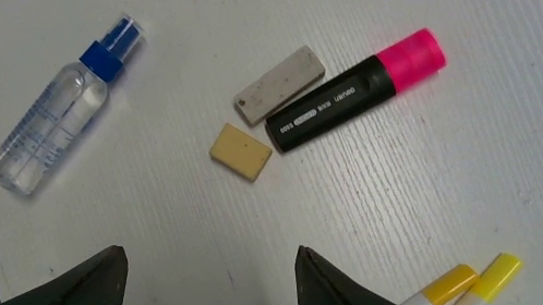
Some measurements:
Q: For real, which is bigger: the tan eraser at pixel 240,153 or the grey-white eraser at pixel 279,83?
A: Going with the grey-white eraser.
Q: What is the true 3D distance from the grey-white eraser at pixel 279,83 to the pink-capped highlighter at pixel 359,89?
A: Just about 4.6 cm.
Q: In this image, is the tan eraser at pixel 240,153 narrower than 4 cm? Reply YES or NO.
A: YES.
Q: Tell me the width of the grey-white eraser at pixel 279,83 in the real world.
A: Approximately 2.2 cm.
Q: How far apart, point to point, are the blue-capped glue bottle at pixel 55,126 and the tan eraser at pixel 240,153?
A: approx 11.5 cm
